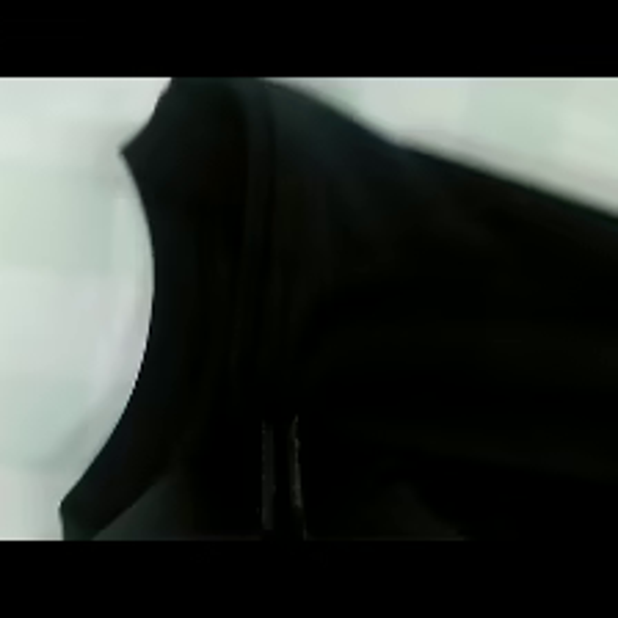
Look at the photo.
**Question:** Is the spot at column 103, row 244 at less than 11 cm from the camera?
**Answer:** No.

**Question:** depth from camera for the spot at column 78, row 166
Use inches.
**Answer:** Looks like 8.7 in.

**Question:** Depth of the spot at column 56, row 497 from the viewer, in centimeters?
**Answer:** 24.7 cm, roughly.

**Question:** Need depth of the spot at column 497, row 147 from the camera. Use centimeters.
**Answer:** Somewhere near 23.7 cm.

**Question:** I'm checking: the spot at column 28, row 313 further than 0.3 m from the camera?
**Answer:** No.

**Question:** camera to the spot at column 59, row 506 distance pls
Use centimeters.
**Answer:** Maybe 24.7 cm.

